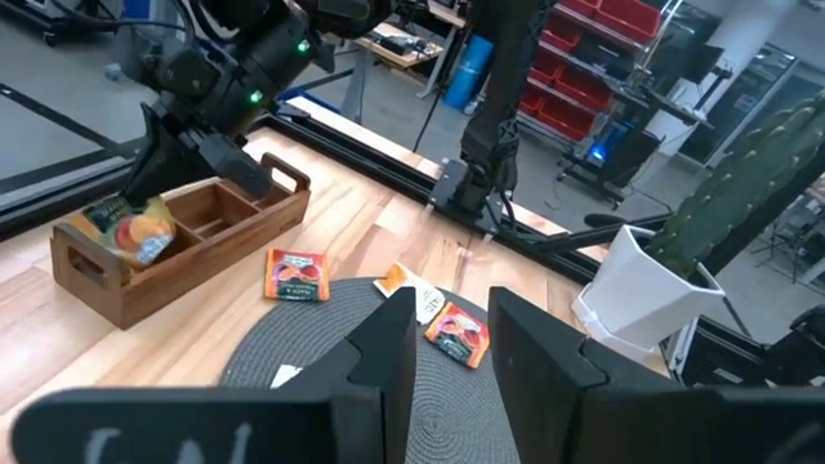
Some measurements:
* **fingertip-to-wooden tray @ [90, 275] distance:** 13.3 inches
* **fingertip-to-orange tea pouch @ [297, 270] distance:** 14.8 inches
